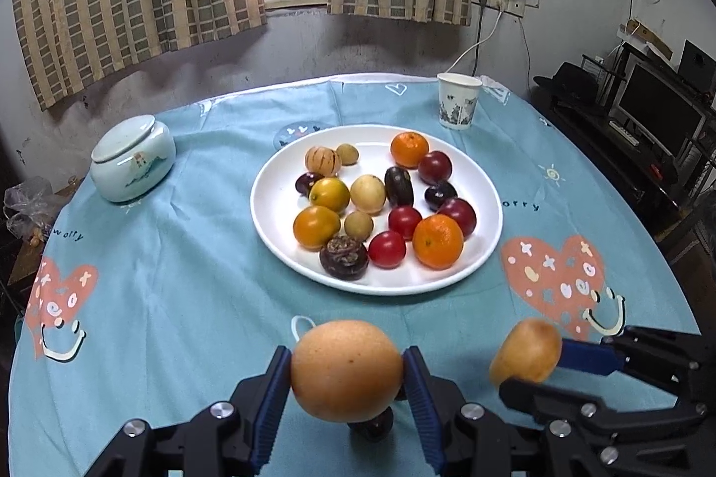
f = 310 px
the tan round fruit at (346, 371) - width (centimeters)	4.4
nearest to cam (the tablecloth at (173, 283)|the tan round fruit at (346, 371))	tan round fruit
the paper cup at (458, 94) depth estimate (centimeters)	37.2
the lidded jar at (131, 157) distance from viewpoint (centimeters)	29.7
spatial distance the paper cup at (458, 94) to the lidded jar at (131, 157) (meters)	0.460
